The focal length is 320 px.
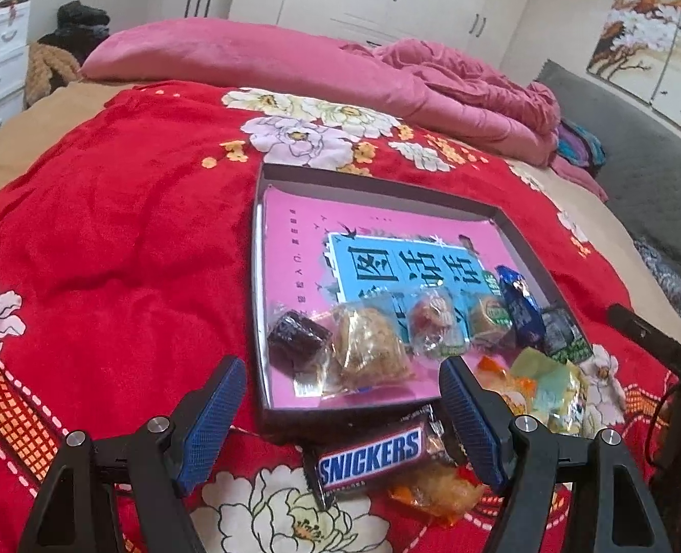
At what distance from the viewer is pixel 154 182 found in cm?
24.8

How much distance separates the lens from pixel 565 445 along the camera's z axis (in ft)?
0.202

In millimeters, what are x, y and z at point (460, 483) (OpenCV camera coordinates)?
(63, 110, 132)

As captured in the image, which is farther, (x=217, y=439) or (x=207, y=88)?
(x=207, y=88)

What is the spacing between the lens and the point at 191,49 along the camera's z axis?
1.493ft

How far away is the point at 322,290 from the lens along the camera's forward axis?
0.234 m

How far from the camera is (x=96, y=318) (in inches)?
6.23

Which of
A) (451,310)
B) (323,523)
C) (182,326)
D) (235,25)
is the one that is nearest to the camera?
(323,523)

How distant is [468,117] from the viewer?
2.215 ft

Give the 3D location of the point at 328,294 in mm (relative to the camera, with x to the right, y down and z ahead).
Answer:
(-9, 14, 233)

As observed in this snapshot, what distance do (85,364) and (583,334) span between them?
1.339 ft

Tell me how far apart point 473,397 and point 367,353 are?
92 millimetres

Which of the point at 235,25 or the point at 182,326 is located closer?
the point at 182,326

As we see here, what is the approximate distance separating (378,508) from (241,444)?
8.0 cm

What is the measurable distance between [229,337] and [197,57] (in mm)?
580

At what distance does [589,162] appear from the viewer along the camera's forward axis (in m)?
1.151

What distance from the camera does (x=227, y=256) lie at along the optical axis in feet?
0.735

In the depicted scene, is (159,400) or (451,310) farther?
(451,310)

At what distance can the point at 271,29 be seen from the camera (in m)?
0.548

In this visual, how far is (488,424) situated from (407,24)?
9.316 feet

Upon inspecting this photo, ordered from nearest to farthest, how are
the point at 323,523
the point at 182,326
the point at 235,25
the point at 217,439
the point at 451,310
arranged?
the point at 217,439 → the point at 323,523 → the point at 182,326 → the point at 451,310 → the point at 235,25

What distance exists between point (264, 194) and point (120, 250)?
0.454 ft

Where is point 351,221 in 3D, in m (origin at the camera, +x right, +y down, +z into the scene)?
(0.011, -0.053, 0.302)
